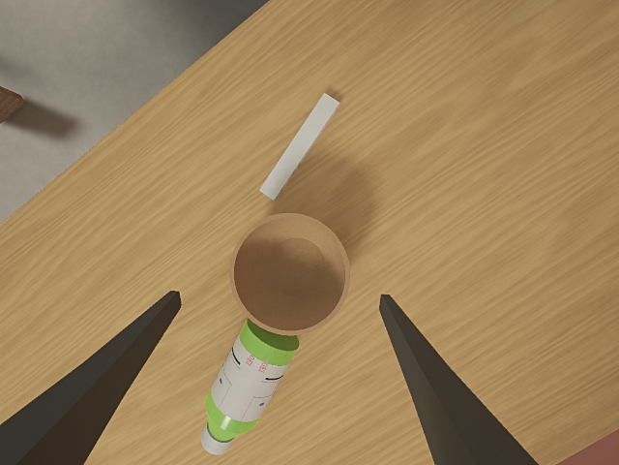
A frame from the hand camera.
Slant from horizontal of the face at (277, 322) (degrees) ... 82
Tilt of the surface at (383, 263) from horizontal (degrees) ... 0
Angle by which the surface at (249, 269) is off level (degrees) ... 66
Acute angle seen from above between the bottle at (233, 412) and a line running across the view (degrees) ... 62
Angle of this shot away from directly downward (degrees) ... 6
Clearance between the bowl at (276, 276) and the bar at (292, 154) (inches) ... 1.1
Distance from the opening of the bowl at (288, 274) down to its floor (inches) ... 1.7
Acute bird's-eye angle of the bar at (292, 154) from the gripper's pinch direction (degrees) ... 56
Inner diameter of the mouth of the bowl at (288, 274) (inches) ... 3.8
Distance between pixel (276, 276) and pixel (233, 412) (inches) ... 4.8
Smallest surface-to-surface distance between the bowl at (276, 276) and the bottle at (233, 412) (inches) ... 0.3
